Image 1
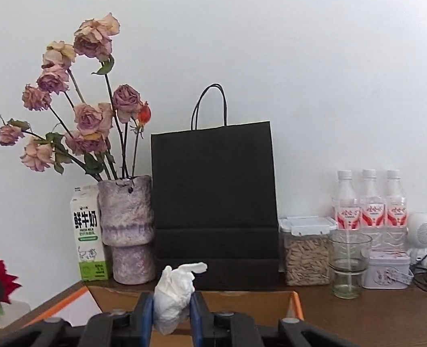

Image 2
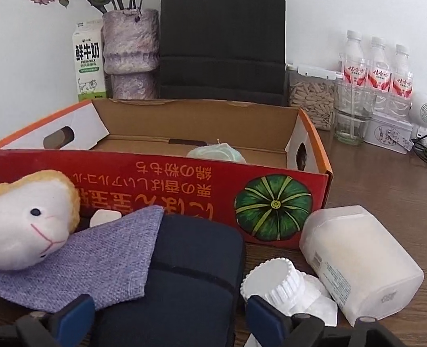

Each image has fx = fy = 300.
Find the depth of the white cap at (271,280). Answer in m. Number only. 0.17
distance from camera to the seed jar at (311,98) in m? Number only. 0.58
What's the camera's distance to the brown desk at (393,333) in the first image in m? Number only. 0.34
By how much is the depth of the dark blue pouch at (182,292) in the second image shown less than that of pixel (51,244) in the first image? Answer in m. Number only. 0.64
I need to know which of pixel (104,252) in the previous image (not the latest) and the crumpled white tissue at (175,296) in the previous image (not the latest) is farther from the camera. pixel (104,252) in the previous image (not the latest)
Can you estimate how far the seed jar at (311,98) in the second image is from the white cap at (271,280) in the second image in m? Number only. 0.49
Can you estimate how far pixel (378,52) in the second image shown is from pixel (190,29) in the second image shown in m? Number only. 0.41
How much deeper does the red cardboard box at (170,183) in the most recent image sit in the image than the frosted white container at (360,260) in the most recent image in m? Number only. 0.06
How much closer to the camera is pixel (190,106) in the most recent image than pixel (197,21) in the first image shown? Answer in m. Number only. 0.26
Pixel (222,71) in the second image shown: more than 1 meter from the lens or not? No.
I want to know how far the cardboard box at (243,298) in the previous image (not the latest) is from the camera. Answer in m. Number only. 0.39
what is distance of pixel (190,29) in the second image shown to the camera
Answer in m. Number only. 0.57
